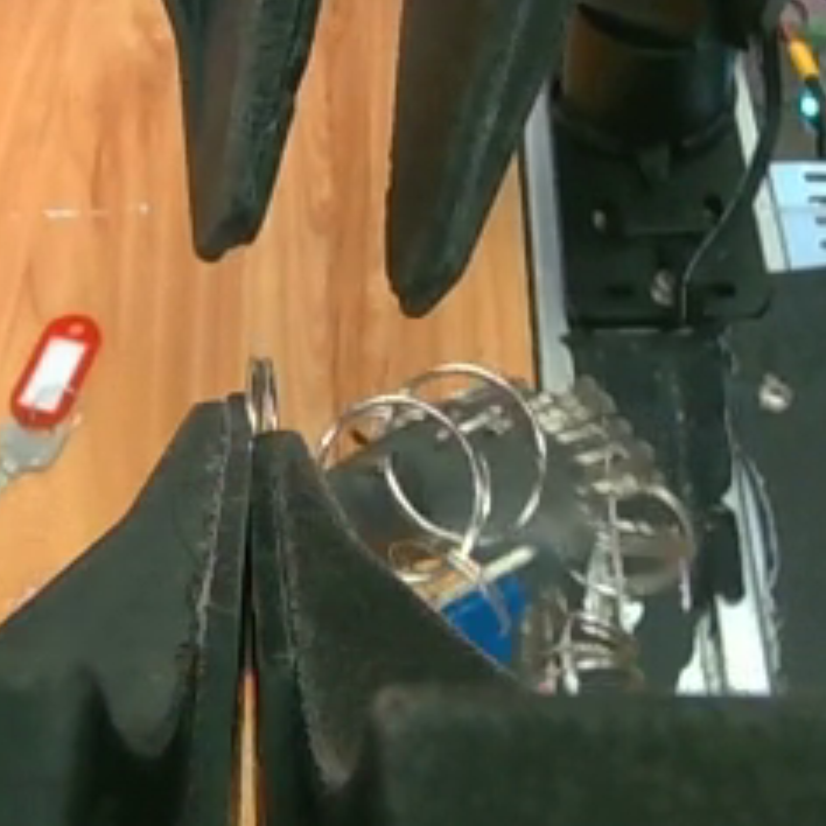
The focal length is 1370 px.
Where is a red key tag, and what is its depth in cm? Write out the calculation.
Location: (47, 386)
Endpoints: (31, 429), (78, 316)
Apparent size = √((78 − 31)² + (429 − 316)²) = 122 px
Actual size ≈ 4.6 cm
Depth = focal length × actual size ÷ apparent size = 1370 × 4.6 ÷ 122 = 51.7 cm
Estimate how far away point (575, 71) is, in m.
0.499
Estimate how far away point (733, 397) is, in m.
0.459
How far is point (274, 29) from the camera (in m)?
0.131
